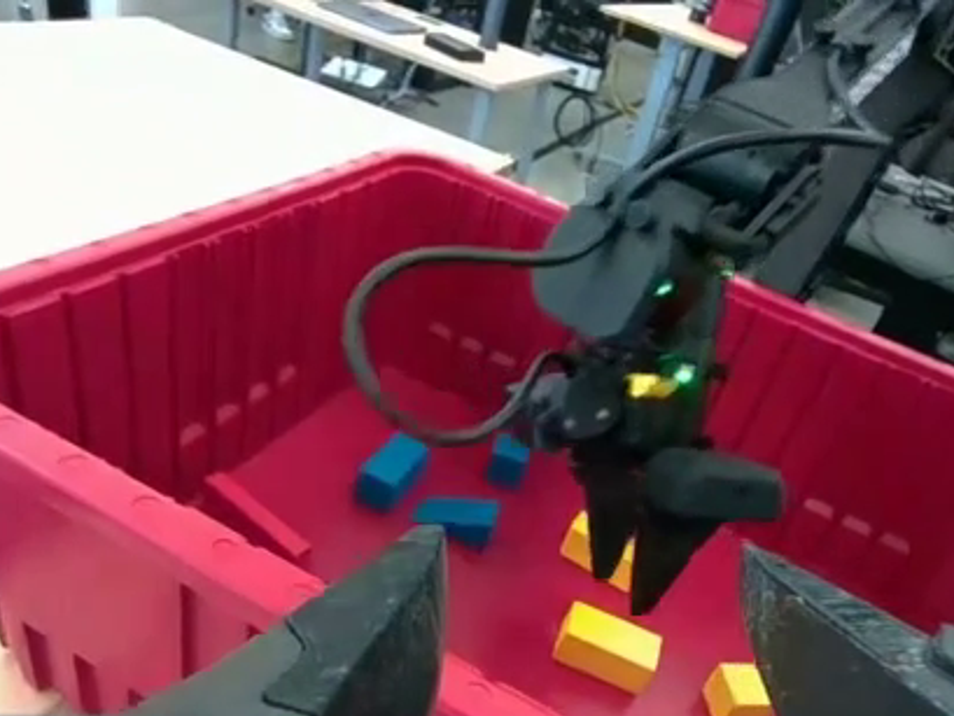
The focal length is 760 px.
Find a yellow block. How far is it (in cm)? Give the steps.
Pixel: (607, 649)
Edges: (560, 628), (657, 668)
Apparent span = sqrt((657 - 560)**2 + (668 - 628)**2) = 105 px
True span ~ 6.5 cm
Depth = focal length * true span / apparent span = 760 * 6.5 / 105 = 47.0 cm
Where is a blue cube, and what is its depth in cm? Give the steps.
Pixel: (467, 516)
Edges: (419, 506), (493, 527)
Apparent span = sqrt((493 - 419)**2 + (527 - 506)**2) = 77 px
True span ~ 5.9 cm
Depth = focal length * true span / apparent span = 760 * 5.9 / 77 = 58.2 cm
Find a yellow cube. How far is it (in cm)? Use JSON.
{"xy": [735, 696], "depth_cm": 46.9}
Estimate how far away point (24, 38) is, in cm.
106.2
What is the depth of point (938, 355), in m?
1.003
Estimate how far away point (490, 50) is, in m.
2.549
